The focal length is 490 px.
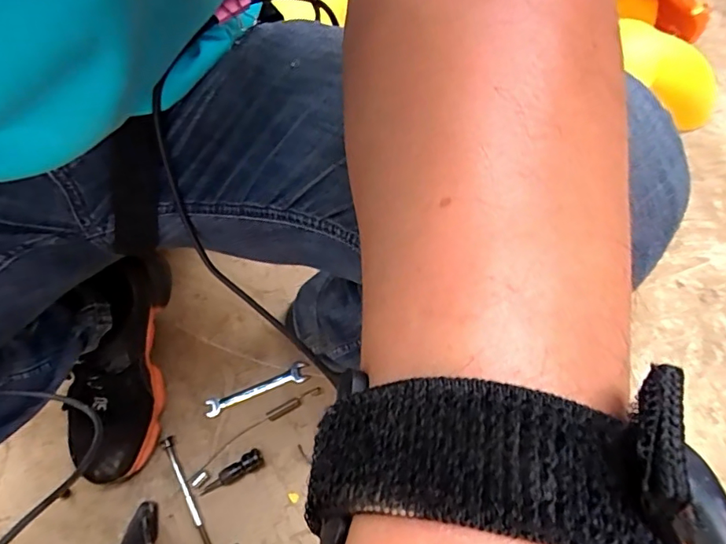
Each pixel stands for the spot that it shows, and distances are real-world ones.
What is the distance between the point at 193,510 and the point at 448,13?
22.66 inches

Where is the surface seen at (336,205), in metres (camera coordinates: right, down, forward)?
(-0.014, -0.033, 0.247)

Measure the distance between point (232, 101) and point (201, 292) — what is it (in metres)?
0.40

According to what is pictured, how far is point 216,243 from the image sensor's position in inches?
14.98

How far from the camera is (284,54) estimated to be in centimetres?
28.8

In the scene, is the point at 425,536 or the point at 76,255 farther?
the point at 76,255

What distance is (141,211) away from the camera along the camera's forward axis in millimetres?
362

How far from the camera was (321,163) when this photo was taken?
248 millimetres

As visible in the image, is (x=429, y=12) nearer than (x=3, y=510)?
Yes

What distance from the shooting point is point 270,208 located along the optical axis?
0.30m

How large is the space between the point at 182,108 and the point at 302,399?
1.234 feet

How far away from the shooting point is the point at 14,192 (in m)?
0.34

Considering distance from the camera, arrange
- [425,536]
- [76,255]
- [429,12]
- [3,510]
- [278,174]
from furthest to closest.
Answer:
[3,510], [76,255], [278,174], [429,12], [425,536]

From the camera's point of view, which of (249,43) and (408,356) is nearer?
(408,356)

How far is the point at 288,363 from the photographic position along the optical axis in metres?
0.61

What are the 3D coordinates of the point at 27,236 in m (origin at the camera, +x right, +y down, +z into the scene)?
(-0.247, -0.027, 0.352)

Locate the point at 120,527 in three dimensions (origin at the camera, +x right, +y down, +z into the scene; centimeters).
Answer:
(-27.2, 28.6, 54.2)

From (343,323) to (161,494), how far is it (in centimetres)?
31.4

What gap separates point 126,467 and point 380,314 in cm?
55.0

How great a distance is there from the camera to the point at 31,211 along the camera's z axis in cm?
34.9

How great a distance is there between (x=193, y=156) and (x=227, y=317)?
0.35 metres

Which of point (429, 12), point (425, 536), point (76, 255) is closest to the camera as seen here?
point (425, 536)

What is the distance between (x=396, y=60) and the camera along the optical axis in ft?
0.42
